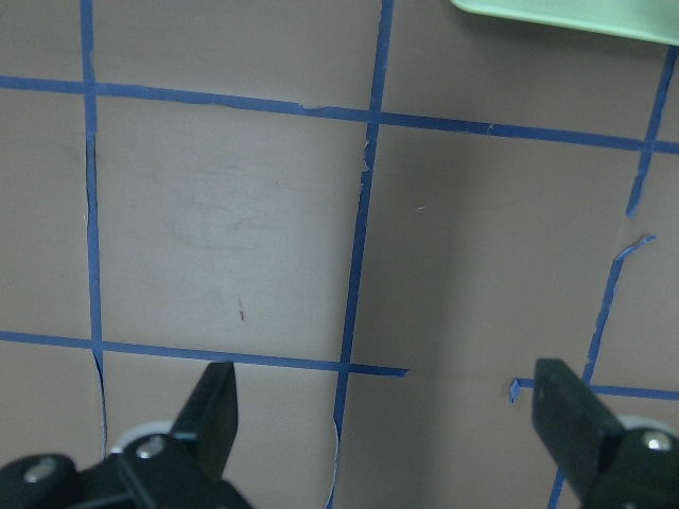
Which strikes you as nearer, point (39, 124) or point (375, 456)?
point (39, 124)

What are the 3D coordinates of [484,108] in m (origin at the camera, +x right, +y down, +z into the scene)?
(0.115, -0.122, 0.419)

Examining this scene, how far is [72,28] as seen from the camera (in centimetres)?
39.9

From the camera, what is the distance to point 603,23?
39.9 centimetres

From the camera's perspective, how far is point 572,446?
11.9cm

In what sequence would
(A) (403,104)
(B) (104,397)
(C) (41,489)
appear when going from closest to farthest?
1. (C) (41,489)
2. (A) (403,104)
3. (B) (104,397)

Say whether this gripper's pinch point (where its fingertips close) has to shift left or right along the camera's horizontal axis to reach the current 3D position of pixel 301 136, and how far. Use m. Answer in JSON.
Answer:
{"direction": "left", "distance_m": 0.051}

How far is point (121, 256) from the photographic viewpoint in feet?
1.476

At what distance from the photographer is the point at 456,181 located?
435mm

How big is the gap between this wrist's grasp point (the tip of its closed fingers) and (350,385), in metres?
0.341

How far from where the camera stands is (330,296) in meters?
0.462

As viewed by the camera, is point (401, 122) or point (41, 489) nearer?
point (41, 489)

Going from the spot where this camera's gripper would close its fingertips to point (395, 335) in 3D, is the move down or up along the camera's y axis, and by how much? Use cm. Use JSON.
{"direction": "down", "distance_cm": 4.0}

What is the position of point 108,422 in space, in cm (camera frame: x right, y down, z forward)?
(-24.1, 17.1, 49.8)

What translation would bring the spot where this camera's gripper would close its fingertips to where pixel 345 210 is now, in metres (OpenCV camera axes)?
(-0.014, -0.076, 0.281)

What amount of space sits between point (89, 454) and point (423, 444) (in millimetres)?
343

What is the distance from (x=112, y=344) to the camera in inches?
18.67

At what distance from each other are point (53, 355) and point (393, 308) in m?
0.330

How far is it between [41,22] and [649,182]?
529 mm

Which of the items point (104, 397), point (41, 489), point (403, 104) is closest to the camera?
point (41, 489)

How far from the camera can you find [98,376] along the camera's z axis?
48.4 cm

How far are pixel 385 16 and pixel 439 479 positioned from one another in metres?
0.449

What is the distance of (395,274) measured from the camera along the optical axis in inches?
18.00

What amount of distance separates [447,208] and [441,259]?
0.155ft

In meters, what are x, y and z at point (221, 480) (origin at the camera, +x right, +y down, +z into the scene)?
(-0.021, 0.038, 0.082)

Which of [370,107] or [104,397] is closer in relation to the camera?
[370,107]

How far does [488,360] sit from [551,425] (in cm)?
36.4
